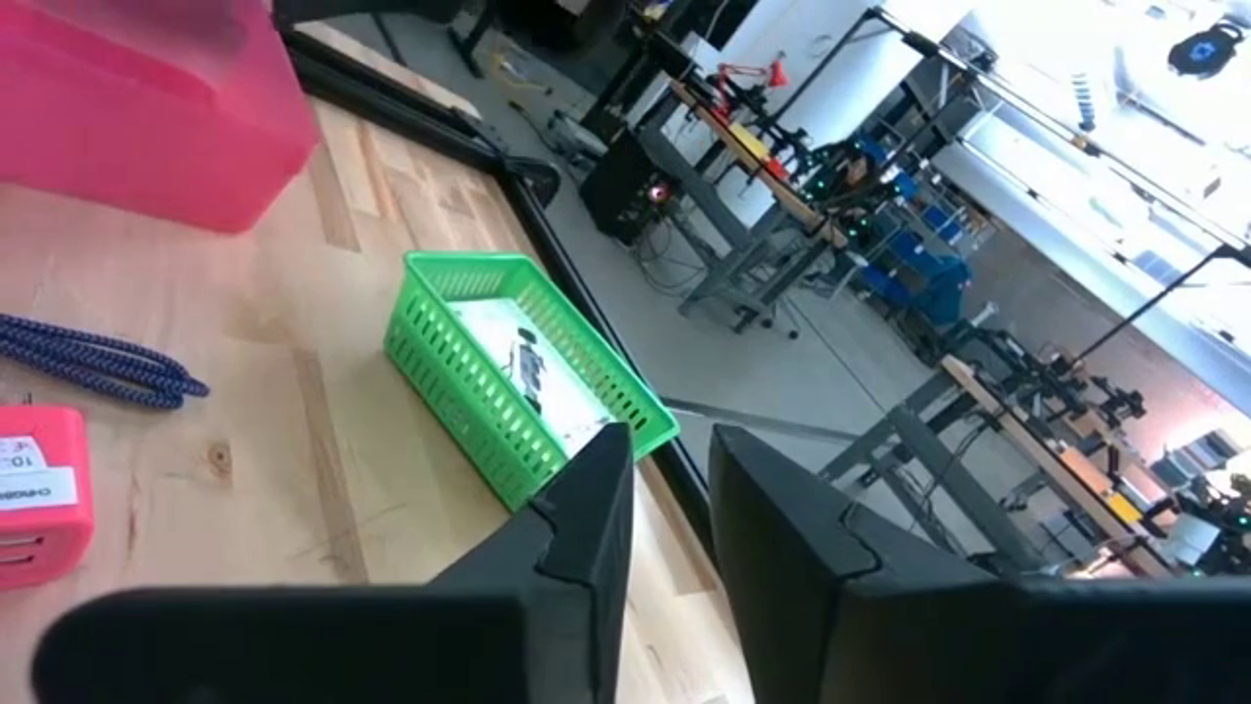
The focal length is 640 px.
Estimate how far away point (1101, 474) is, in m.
2.590
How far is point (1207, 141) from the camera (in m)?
3.766
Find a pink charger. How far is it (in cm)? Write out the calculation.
Location: (45, 466)
Edge pixels: (46, 407), (46, 579)
Apparent size = 579 - 407 = 172 px
Real size: about 4.8 cm
Depth = focal length * real size / apparent size = 640 * 4.8 / 172 = 17.9 cm
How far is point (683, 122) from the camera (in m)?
3.633
